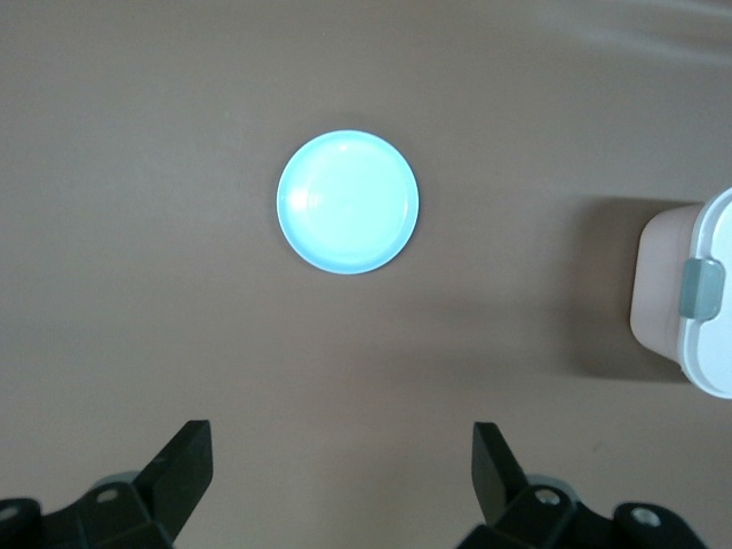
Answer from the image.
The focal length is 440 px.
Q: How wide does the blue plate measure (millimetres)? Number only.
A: 185
